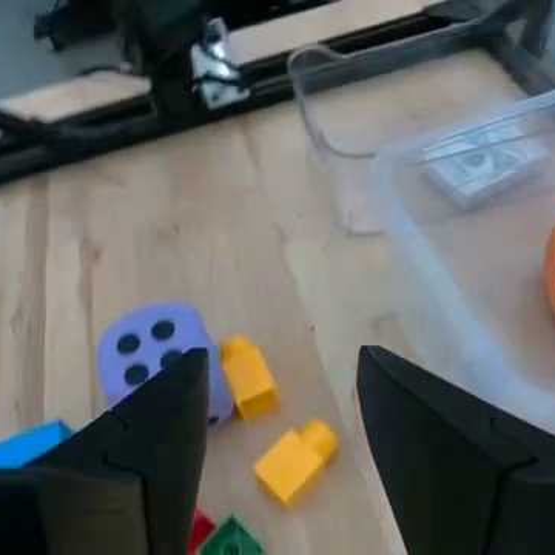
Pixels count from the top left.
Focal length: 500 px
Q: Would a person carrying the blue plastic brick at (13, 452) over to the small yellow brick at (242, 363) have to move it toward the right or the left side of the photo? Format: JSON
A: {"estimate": "right"}
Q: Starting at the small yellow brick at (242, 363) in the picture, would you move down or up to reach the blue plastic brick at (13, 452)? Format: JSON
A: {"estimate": "down"}
